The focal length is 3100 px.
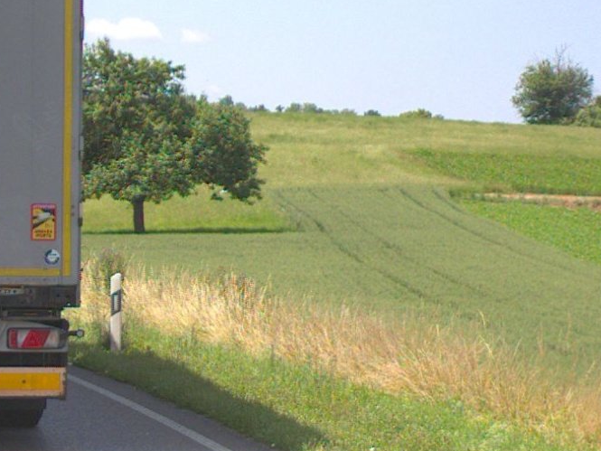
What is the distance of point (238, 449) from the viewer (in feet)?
69.9

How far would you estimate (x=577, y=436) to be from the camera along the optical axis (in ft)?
71.5

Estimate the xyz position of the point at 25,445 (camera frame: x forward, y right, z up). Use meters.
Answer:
(21.37, -1.90, -1.51)

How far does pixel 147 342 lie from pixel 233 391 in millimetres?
8802

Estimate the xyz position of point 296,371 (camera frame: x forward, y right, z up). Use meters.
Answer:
(28.69, -0.03, -1.34)

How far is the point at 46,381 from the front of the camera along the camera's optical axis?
20.3m

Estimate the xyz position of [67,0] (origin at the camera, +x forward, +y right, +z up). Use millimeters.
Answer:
(20199, -1523, 1461)

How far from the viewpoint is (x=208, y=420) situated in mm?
24645

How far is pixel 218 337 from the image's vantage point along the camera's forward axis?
33.5 m

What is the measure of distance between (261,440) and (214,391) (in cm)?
472

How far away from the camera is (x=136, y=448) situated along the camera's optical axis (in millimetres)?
21339

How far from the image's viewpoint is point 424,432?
2133 cm

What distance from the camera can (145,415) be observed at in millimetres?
25089

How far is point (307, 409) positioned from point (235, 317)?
40.6ft

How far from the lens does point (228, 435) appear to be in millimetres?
22911
